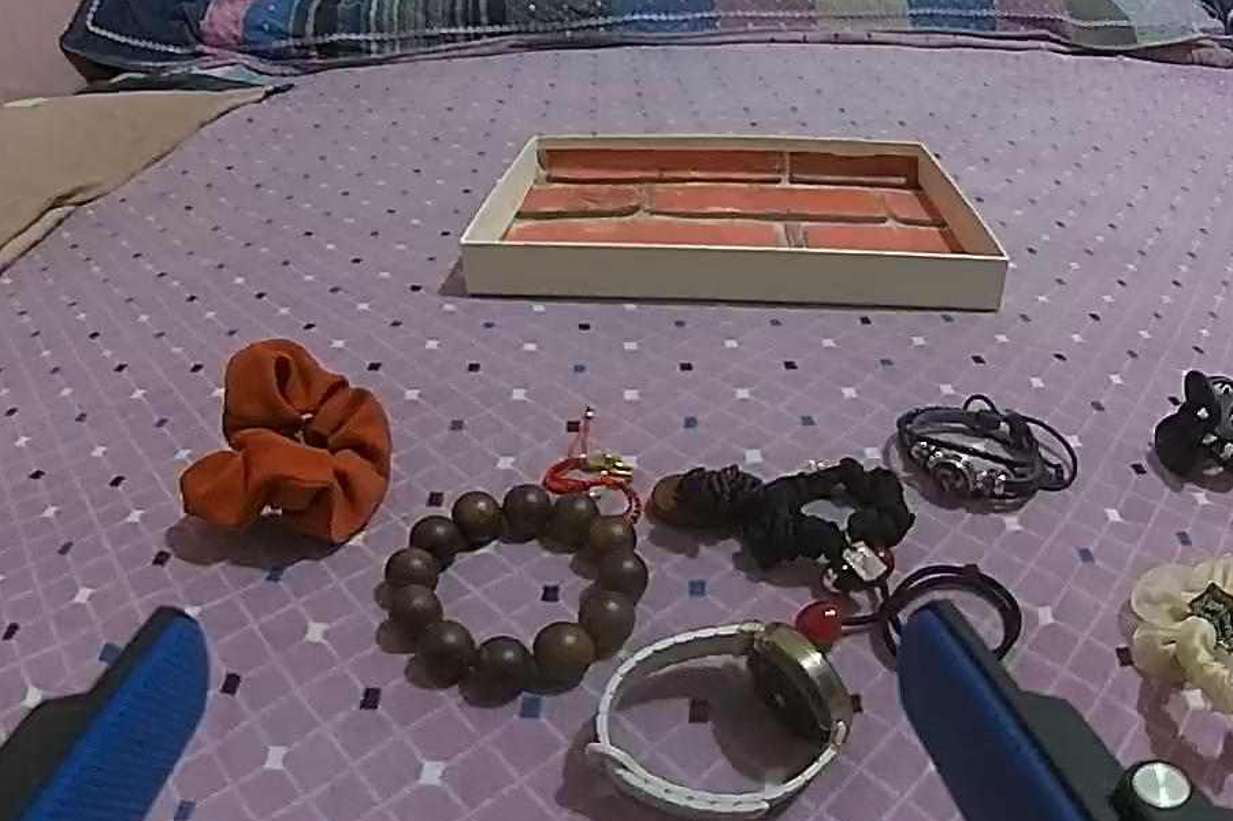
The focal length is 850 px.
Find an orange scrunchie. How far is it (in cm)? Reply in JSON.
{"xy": [307, 465], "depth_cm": 30.6}
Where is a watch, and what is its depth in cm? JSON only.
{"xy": [793, 675], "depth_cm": 22.9}
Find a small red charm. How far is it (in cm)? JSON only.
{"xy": [831, 608], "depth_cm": 27.1}
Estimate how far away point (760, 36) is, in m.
1.220
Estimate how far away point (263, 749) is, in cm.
24.9
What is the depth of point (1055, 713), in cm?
7.7
